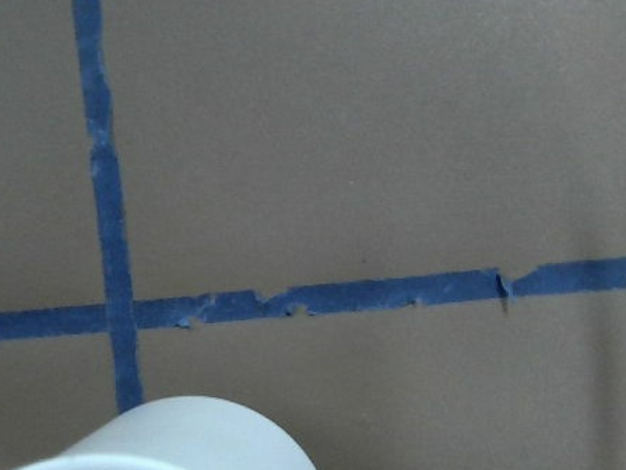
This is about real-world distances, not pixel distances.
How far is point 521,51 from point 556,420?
116 millimetres

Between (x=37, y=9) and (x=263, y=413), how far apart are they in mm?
156

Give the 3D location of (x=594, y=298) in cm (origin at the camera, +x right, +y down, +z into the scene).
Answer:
(8.7, 2.0, 20.6)

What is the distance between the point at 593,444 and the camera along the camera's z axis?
0.673 feet

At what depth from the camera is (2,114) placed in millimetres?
217

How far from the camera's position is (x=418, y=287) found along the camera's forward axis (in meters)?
0.209

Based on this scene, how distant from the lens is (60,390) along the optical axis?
0.214m

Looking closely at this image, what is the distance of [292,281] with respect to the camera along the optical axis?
21.1cm

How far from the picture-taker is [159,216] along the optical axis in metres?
0.214

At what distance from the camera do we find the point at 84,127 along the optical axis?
0.216m

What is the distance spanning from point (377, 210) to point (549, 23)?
3.05 inches

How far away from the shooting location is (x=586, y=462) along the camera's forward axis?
8.07 inches

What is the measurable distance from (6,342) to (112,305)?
4.0 cm

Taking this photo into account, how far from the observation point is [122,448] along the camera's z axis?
0.483ft

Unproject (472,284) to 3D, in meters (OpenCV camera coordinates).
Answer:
(0.051, 0.016, 0.208)

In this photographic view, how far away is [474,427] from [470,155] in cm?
8.6

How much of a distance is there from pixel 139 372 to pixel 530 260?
0.435 feet

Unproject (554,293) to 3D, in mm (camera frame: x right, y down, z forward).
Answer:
(75, 18, 207)
